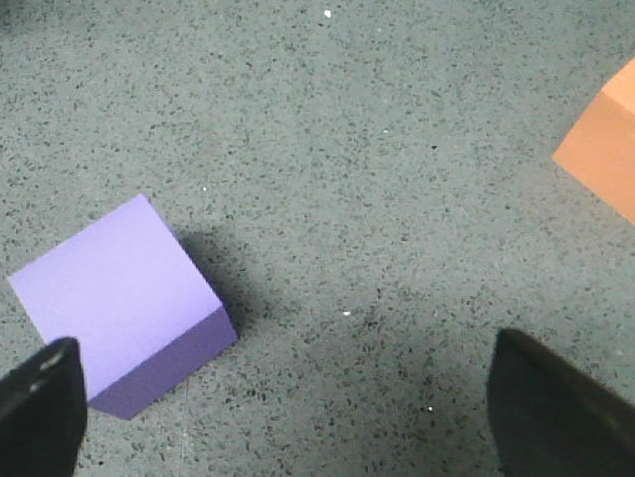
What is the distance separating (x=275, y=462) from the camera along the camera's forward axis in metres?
0.269

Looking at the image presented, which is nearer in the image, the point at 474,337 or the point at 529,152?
the point at 474,337

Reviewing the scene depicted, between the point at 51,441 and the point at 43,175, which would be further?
the point at 43,175

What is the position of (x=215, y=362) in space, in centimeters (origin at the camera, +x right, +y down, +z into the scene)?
(-4.7, 5.7, 28.3)

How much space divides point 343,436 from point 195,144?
16.4cm

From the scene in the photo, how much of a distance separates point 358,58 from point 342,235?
10.9cm

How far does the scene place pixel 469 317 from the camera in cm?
29.4

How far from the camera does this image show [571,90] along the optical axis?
0.342 meters

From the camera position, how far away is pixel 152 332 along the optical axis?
22.8 centimetres

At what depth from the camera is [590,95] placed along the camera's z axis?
1.118 ft

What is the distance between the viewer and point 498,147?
328 millimetres

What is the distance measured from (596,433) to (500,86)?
286mm

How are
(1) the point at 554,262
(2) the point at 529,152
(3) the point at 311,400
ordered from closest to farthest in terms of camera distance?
1. (3) the point at 311,400
2. (1) the point at 554,262
3. (2) the point at 529,152

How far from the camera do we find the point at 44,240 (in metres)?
0.302

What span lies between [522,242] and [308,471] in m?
0.148

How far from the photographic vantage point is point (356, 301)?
29.5 centimetres

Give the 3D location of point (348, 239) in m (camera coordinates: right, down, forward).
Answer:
(0.015, 0.000, 0.307)

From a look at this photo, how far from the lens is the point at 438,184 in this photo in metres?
0.319

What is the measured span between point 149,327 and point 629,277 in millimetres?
224

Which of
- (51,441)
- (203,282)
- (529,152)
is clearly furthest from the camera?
(529,152)

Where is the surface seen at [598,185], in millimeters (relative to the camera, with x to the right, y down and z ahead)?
(138, -26, 312)

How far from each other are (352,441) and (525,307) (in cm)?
10.2

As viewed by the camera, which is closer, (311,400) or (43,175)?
(311,400)
